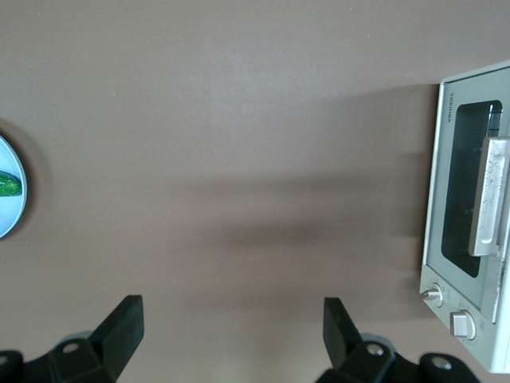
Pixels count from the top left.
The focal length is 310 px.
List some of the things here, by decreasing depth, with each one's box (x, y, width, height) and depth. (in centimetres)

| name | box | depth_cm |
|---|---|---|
| light blue plate | [0, 136, 27, 102] | 54.2 |
| green cucumber | [0, 171, 22, 26] | 51.9 |
| toy toaster oven | [420, 61, 90, 312] | 41.4 |

